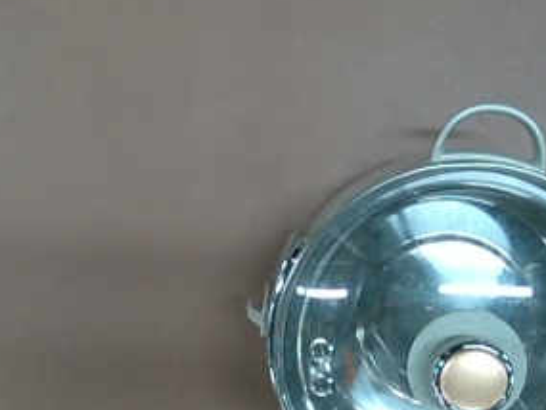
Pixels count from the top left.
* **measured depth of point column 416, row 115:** 0.578 metres.
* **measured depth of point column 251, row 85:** 0.592 metres.
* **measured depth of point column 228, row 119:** 0.596 metres.
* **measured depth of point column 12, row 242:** 0.623 metres.
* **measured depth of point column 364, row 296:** 0.527 metres.
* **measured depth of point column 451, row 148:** 0.576 metres.
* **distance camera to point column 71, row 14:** 0.607 metres.
